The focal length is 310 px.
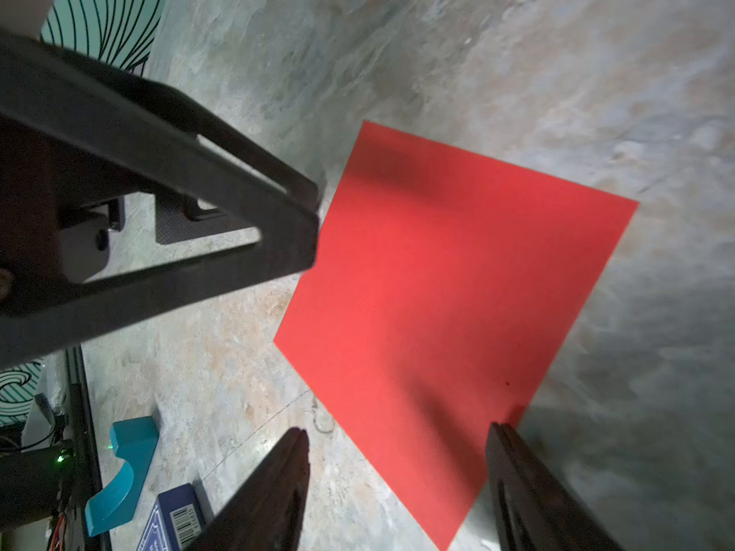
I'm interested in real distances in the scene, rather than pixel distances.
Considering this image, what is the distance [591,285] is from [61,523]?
1.623 ft

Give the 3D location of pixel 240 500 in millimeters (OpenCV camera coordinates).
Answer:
(-28, 46, 71)

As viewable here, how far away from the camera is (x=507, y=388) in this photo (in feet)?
0.310

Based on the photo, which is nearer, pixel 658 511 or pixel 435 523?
pixel 658 511

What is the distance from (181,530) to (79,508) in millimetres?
225

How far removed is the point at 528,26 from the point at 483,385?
117 mm

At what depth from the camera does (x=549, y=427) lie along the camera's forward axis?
86 millimetres

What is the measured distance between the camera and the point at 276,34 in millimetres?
218

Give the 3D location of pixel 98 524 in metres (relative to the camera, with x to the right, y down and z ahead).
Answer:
(-0.200, 0.174, 0.251)

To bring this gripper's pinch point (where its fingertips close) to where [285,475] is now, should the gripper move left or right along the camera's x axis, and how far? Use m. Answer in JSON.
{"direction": "left", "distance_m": 0.030}

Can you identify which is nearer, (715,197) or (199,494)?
(715,197)

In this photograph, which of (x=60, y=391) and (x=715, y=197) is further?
(x=60, y=391)

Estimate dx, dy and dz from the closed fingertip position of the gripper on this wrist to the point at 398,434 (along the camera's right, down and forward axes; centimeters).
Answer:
(0.4, 0.7, 2.2)

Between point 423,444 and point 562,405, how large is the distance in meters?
0.049

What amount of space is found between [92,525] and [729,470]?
1.196 ft

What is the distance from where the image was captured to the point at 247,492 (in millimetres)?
73

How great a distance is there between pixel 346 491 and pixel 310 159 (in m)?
0.152

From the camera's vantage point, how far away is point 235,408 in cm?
19.2

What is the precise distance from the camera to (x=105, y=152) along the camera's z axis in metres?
0.065

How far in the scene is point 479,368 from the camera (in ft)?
0.330

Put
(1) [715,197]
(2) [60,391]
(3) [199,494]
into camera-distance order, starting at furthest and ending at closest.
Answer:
(2) [60,391] > (3) [199,494] > (1) [715,197]

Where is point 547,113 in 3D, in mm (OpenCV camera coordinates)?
(59, -49, 96)

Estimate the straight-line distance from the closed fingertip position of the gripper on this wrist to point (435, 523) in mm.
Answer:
34

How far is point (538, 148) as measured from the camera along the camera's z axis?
0.097 meters

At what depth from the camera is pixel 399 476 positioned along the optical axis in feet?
0.379

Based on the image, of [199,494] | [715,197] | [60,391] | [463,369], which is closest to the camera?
[715,197]

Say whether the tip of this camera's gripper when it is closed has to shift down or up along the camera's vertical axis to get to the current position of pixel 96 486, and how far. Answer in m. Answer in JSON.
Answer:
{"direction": "down", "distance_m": 0.144}
